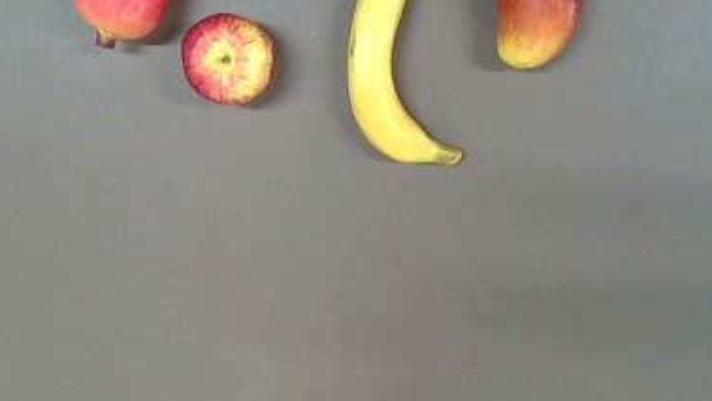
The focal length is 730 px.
Query: Were the wrist camera rolled upside down about its lens axis, would the banana show up to the left or right of the apple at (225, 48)?
Result: Left.
Query: To grab the apple from the side while staying clear of the banana, approach from its right or left side, camera's view?
Result: Left.
Query: If this picture were rotated 90 degrees clockwise, which of the banana or the apple would be further left?
Result: The banana.
Query: If this image were a map with north pointing up, which of the apple or the banana would lie further north?
Result: The apple.
